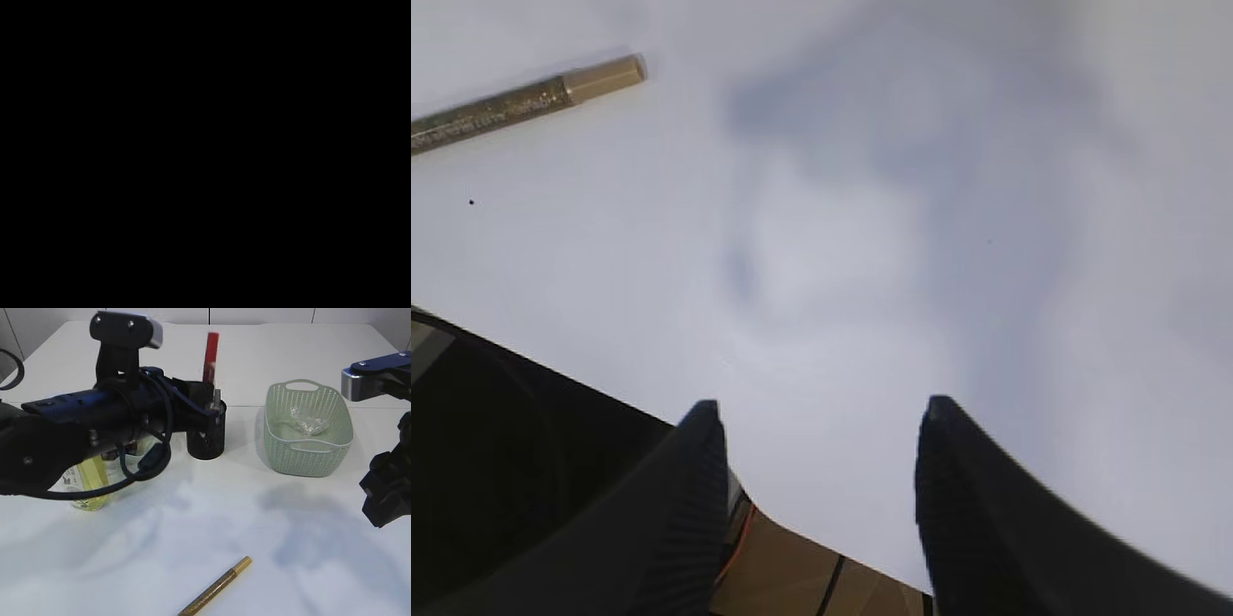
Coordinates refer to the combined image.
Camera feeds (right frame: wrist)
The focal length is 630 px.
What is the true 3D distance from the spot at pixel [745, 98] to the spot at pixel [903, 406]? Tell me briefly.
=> Around 16.5 centimetres, point to point.
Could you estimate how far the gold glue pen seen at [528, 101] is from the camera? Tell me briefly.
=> Maybe 27.9 centimetres.
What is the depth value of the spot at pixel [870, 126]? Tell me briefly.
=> 28.9 centimetres, roughly.
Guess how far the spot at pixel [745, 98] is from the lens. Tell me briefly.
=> Estimated at 28.8 centimetres.
